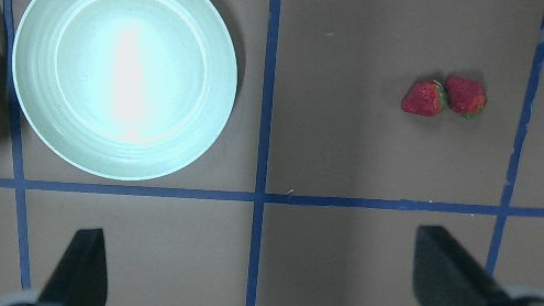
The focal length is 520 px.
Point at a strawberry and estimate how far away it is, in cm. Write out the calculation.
Pixel: (424, 100)
Endpoints: (423, 82), (423, 115)
Span in the image = 115 - 82 = 33 px
Actual span ≈ 2.9 cm
Depth = focal length × actual span / span in the image = 520 × 2.9 / 33 = 45.7 cm
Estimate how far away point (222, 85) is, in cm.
45.9
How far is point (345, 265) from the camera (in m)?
0.529
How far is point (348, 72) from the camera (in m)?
0.470
